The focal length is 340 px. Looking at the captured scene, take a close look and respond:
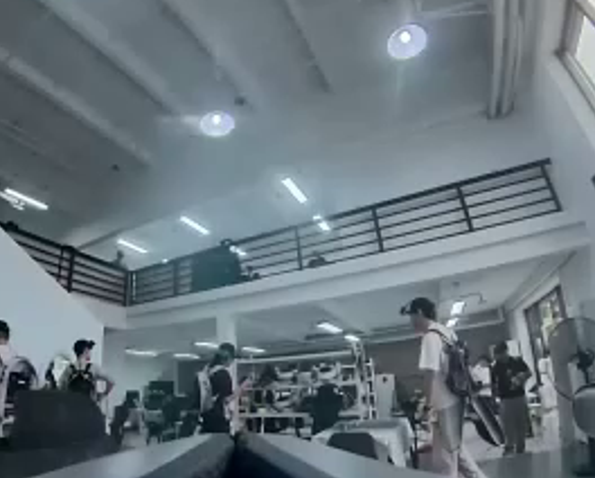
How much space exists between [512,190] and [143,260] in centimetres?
748.7

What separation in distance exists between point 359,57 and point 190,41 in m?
2.81

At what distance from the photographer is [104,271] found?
20.341ft

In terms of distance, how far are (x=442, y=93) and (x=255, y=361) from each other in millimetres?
5685

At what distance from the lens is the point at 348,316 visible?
6.77m

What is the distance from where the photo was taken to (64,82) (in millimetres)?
4788

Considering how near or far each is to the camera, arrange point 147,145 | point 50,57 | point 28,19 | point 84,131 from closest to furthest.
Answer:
point 28,19
point 50,57
point 84,131
point 147,145

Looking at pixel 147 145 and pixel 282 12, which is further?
pixel 147 145

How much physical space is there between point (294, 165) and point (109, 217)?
14.298ft

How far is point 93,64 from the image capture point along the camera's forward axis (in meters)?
4.77

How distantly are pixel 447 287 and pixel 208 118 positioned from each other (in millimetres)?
4989

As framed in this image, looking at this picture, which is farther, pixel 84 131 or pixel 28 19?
pixel 84 131

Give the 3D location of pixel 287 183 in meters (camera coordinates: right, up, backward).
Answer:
(-0.196, 1.157, -7.132)

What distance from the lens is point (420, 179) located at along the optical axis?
599.6 cm

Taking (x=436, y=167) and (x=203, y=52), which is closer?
(x=203, y=52)

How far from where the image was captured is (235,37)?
16.610 ft

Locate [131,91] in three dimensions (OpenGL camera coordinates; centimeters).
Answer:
(-286.8, 271.9, -542.4)

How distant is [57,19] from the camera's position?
391.3 cm

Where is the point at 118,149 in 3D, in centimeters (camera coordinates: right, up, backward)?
(-361.6, 190.2, -631.3)

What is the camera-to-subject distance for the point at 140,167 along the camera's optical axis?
275.78 inches

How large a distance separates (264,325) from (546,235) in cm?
488.1

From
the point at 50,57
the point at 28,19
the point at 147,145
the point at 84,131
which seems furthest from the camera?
the point at 147,145

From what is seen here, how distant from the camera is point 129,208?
7.07 metres
